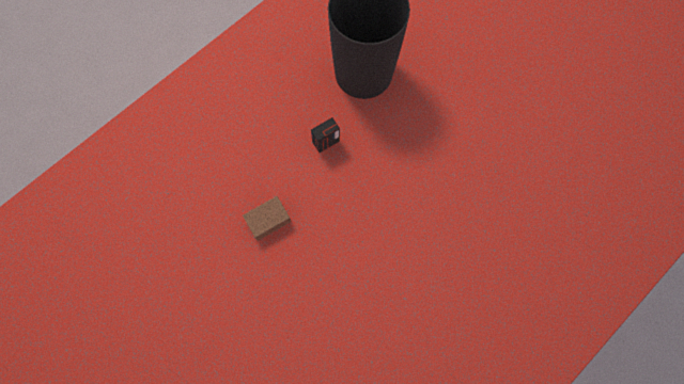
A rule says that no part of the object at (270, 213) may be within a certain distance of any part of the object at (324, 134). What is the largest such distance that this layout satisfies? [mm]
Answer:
95
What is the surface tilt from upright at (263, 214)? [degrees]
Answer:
90
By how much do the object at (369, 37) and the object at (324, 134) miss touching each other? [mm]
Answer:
63
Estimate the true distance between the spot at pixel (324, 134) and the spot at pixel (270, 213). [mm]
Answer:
136
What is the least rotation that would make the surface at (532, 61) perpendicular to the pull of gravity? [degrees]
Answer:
0
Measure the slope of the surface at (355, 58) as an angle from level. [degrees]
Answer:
88
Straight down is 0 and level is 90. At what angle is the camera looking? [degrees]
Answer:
17
